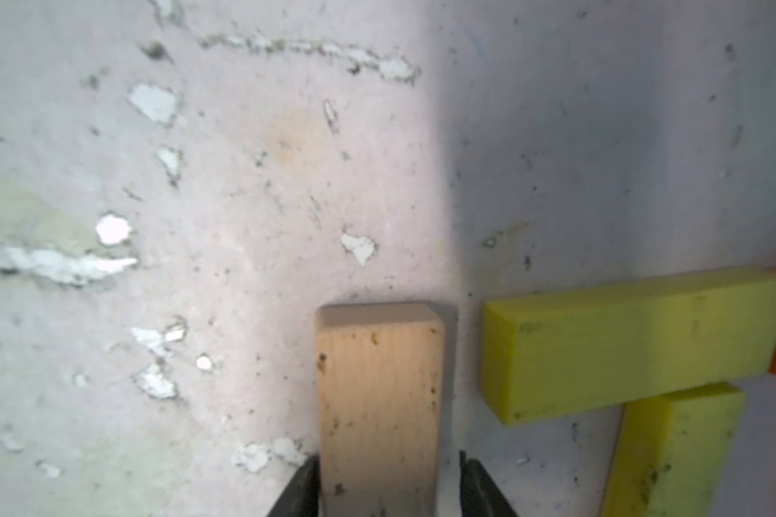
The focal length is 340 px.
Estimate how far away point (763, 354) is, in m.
0.098
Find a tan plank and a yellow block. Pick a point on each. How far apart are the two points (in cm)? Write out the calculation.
Tan plank: pixel (378, 342), depth ≈ 7.1 cm
Yellow block: pixel (676, 428), depth ≈ 10.1 cm
Offset in the image plane ≈ 9.3 cm
Depth offset = 10.1 − 7.1 = 3.0 cm
Straight-line distance = √(offset in the image plane² + depth offset²) = √(9.3² + 3.0²) = 9.8 cm
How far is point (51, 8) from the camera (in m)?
0.060
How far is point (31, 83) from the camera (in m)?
0.062
